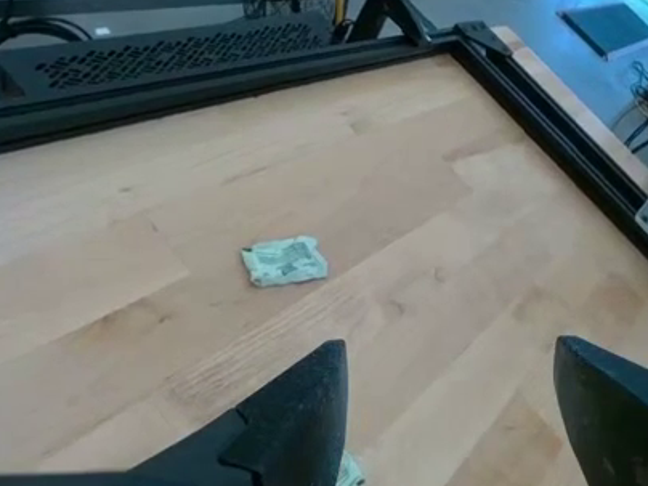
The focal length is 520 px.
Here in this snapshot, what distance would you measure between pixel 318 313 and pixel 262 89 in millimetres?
201

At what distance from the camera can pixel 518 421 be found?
337 mm

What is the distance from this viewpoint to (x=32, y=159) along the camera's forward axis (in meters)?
0.324

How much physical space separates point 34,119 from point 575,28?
3.842 m

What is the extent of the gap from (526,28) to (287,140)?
125.37 inches

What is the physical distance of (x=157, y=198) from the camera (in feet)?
1.113

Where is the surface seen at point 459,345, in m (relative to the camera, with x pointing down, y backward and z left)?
(0.073, -0.358, -0.097)

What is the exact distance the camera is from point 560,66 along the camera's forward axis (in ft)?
9.651

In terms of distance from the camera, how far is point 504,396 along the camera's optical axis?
1.132ft

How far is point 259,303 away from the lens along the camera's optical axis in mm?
321

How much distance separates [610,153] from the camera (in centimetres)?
61.5

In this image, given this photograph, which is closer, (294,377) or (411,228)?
(294,377)

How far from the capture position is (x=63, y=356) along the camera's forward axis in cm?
26.7

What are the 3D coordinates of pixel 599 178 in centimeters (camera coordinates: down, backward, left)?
(-7.2, -54.2, -30.5)

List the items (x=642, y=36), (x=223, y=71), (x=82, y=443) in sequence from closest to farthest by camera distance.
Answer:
(x=82, y=443) < (x=223, y=71) < (x=642, y=36)

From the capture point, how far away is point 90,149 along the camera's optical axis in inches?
13.47

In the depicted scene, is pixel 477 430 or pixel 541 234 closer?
pixel 477 430

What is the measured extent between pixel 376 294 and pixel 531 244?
18.8 cm

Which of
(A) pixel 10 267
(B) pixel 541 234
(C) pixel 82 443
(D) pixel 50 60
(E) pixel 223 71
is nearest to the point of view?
(C) pixel 82 443

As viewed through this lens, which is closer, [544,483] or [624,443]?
[624,443]

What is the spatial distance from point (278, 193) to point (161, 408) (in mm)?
168

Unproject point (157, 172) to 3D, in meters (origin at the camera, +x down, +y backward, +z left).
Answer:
(-0.044, -0.351, 0.104)

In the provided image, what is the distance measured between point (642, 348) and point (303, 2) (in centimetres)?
171.4
